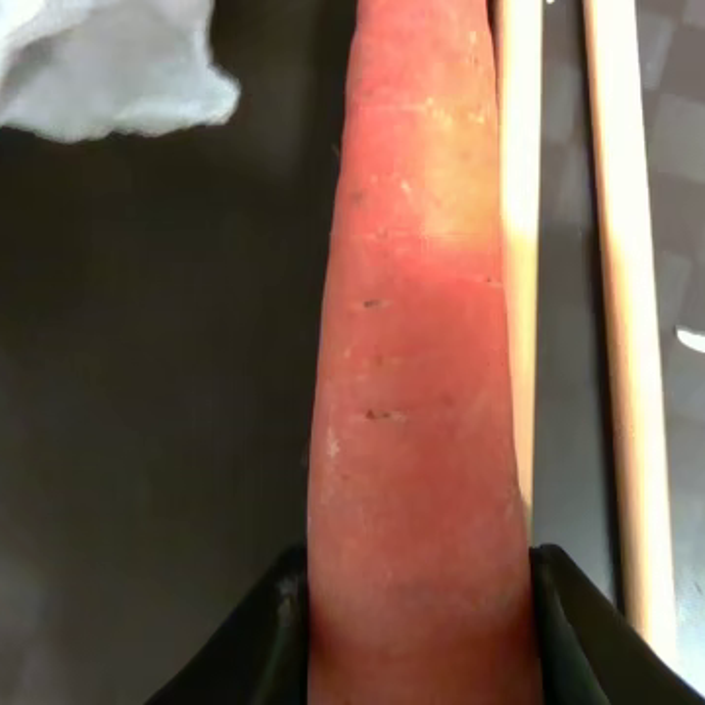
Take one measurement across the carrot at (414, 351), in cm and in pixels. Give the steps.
True size ≈ 2.3 cm
Endpoints: (319, 353), (505, 351)
Apparent size = √((505 - 319)² + (353 - 351)²) = 186 px
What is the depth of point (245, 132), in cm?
10.1
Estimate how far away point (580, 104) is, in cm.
10.3
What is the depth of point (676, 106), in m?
0.103
